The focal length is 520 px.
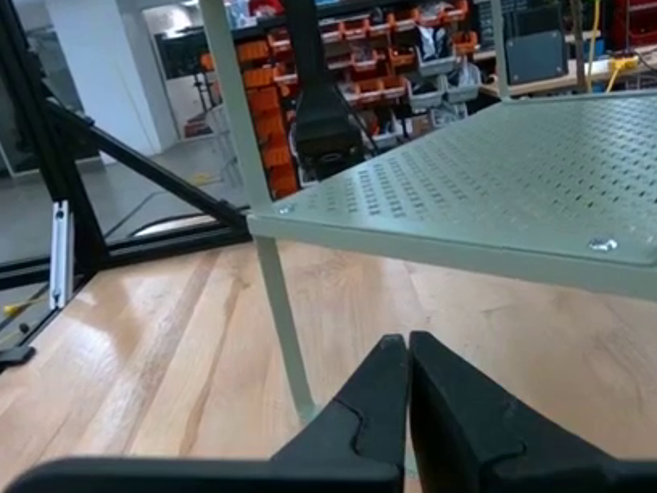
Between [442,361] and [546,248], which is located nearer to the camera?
[442,361]

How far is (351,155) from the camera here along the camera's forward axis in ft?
2.369

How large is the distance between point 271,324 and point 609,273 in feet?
1.271

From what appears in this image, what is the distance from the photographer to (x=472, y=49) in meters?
2.550

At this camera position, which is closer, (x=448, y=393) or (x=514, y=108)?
(x=448, y=393)

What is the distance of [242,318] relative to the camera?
1.801 feet

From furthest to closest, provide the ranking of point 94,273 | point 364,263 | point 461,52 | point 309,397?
point 461,52, point 94,273, point 364,263, point 309,397

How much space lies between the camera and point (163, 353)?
512mm

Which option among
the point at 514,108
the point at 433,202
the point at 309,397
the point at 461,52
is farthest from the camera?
the point at 461,52

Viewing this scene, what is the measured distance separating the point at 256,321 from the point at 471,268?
353 millimetres

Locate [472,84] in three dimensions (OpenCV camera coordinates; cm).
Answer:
(70.7, -79.1, 254.0)

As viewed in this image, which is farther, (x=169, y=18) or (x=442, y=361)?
(x=169, y=18)

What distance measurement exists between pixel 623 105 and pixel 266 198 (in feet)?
0.959

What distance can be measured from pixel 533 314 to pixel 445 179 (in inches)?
7.84

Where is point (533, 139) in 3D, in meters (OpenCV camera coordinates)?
(0.141, -0.074, 0.354)

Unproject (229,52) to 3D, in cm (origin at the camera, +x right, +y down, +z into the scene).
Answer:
(-5.3, -10.5, 28.8)

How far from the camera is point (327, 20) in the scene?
2542 mm

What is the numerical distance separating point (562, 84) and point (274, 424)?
2.479 meters

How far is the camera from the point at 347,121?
0.690m

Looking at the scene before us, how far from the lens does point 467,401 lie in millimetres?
71

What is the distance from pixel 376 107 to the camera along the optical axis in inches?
105.36

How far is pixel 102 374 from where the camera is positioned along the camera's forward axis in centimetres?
49.5
